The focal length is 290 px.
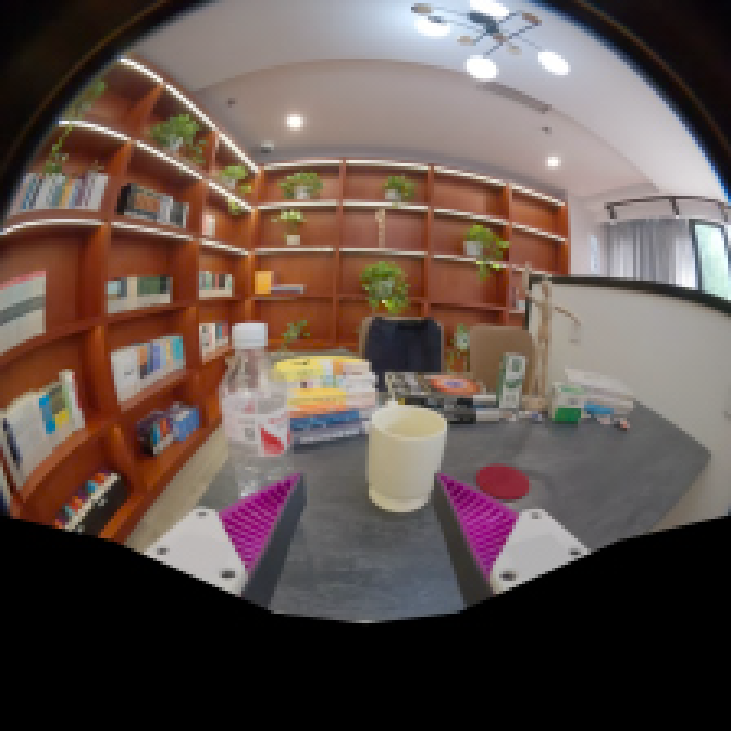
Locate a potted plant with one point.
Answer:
(386, 288)

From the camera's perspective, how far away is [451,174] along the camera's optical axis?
2122 millimetres

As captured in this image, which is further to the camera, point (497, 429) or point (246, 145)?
point (246, 145)

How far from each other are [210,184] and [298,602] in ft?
7.274

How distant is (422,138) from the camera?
1784 millimetres

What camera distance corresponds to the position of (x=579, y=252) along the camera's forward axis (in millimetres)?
2189

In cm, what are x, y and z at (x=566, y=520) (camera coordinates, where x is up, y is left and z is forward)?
(-20.0, -25.6, 25.2)

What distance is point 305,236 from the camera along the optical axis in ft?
7.936

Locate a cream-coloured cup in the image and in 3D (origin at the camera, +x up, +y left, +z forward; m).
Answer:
[406,455], at (-0.094, -0.041, 0.285)

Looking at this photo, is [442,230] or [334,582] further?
[442,230]

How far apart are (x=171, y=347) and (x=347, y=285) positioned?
1.598 meters

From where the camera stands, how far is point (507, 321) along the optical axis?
244.7cm

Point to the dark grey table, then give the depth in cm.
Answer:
(360, 562), 23.1 cm

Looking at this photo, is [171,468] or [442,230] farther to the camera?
[442,230]

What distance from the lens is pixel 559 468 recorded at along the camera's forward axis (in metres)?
0.371

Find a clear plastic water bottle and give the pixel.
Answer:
[256,399]

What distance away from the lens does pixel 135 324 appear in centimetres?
124.2

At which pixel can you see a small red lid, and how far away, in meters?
(500,484), 0.347 meters

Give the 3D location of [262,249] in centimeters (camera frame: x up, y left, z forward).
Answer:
(104.5, 94.5, 232.8)

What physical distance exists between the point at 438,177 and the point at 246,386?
2819 mm

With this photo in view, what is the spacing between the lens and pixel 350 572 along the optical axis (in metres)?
0.218

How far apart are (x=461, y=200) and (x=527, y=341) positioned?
182.2 centimetres
